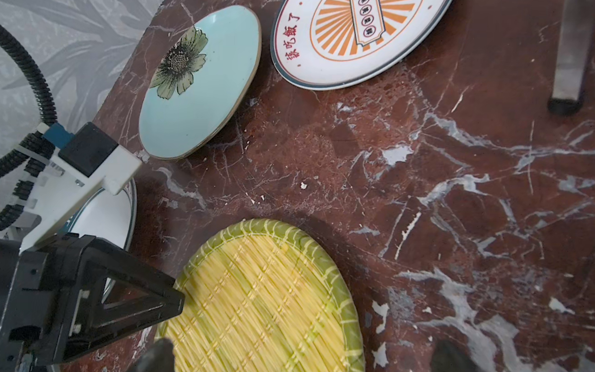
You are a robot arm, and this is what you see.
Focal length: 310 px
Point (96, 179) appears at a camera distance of 0.21 meters.
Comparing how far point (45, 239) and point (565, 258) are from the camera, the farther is point (45, 239).
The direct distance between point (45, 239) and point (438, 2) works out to 0.31 meters.
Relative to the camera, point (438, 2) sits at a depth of 0.23 meters.
